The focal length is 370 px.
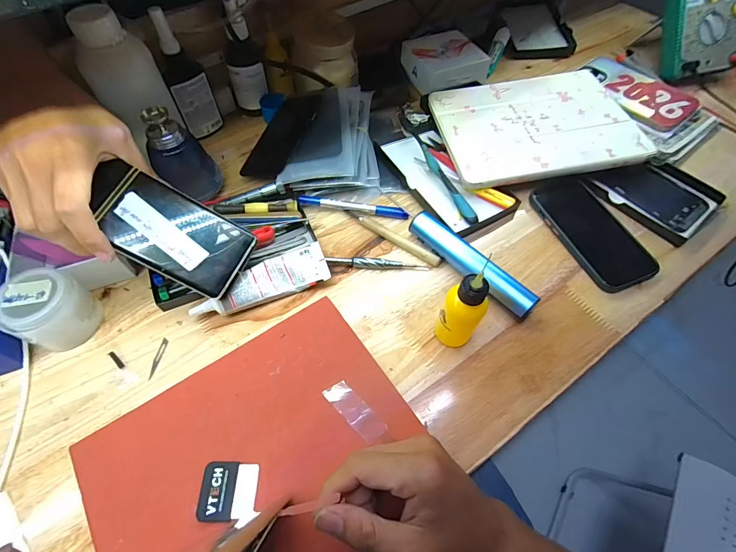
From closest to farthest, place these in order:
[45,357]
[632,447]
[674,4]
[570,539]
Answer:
[45,357] < [674,4] < [570,539] < [632,447]

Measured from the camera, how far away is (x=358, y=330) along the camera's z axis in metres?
0.365

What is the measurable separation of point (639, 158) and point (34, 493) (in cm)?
68.6

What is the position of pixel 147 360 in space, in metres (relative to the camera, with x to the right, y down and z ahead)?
(-0.208, 0.080, 0.348)

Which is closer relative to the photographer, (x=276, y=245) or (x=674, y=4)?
(x=276, y=245)

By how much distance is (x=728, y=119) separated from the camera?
0.535m

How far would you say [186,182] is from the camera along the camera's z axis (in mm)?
424

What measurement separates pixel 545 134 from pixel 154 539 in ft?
1.883

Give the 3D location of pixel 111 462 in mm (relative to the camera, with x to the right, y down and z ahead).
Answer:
(-207, 151, 297)

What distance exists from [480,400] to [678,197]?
0.384m

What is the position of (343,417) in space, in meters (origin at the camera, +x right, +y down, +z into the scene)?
(-0.021, 0.120, 0.313)

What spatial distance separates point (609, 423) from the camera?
1.036 metres

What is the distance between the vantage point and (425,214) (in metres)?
0.409

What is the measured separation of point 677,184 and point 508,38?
0.370 m

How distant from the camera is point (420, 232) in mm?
409

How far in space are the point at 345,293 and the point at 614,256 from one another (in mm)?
302

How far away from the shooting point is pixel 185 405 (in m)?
0.319

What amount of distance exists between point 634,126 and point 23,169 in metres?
0.645

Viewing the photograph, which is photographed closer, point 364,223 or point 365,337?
point 365,337

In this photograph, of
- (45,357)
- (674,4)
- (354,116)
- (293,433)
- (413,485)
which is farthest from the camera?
(674,4)

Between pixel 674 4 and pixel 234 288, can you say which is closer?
pixel 234 288

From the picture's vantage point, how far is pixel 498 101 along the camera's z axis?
1.698 ft

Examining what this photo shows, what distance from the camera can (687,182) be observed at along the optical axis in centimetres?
46.7
